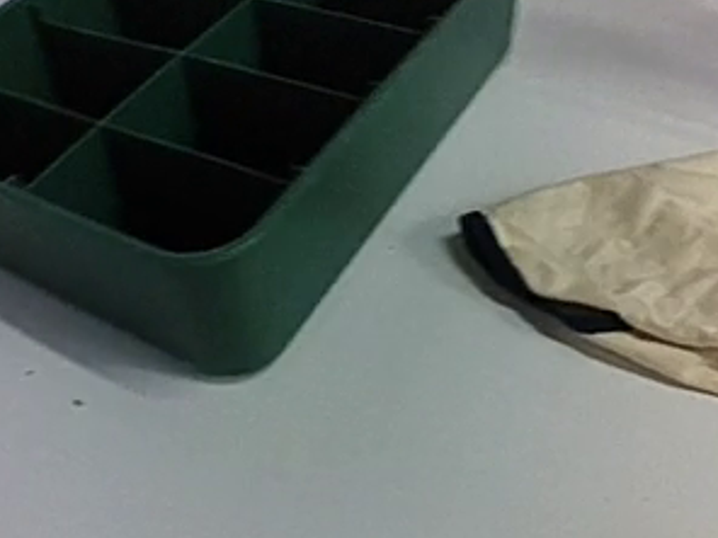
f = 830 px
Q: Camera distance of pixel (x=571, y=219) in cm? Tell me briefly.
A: The picture puts pixel (x=571, y=219) at a depth of 37.1 centimetres.
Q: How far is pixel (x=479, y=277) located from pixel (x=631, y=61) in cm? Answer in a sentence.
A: The direct distance between pixel (x=479, y=277) and pixel (x=631, y=61) works out to 20.2 centimetres.
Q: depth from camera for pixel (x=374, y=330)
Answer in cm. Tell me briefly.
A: The camera sees pixel (x=374, y=330) at a depth of 35.0 centimetres.
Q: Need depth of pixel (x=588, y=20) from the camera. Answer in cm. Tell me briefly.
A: By my estimate, pixel (x=588, y=20) is 50.7 centimetres from the camera.
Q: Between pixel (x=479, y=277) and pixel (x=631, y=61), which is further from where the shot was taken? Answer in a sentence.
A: Out of pixel (x=631, y=61) and pixel (x=479, y=277), the one further from the camera is pixel (x=631, y=61).
